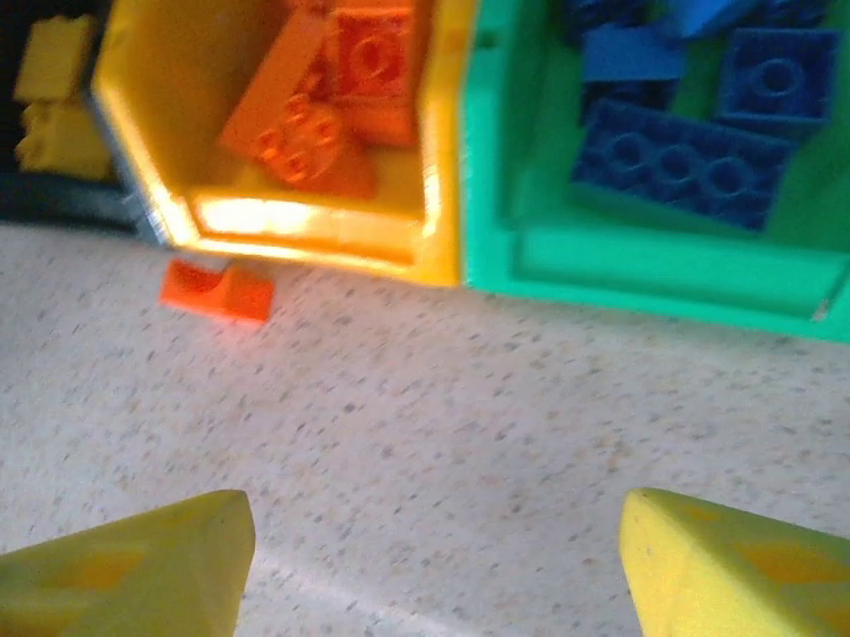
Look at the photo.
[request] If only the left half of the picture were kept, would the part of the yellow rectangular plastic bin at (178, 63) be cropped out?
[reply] no
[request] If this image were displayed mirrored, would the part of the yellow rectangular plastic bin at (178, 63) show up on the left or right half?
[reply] right
